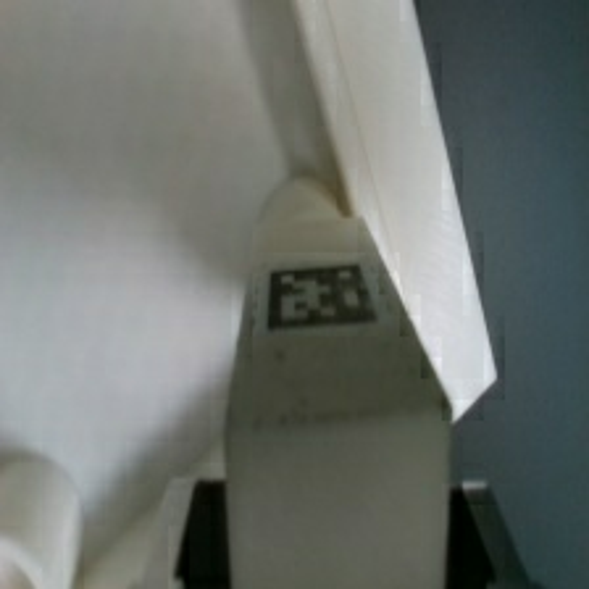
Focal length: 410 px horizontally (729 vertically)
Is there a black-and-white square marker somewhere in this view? Yes, a square black-and-white marker is visible near the middle of the photo.
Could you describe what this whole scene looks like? A pale gripper part with a square printed code on it reaches up from the bottom of the view, in front of a broad off-white surface. A pale raised edge runs down the right side of that surface, with a plain dark blue-grey area beyond it. A rounded white piece also shows in the lower left corner.
Could you figure out which of the point @ <132, 211> and the surface at <553, 280> is farther away? Reply in plain English. Looking at the point @ <132, 211> and the surface at <553, 280>, the one further back is the surface at <553, 280>.
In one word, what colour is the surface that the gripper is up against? White
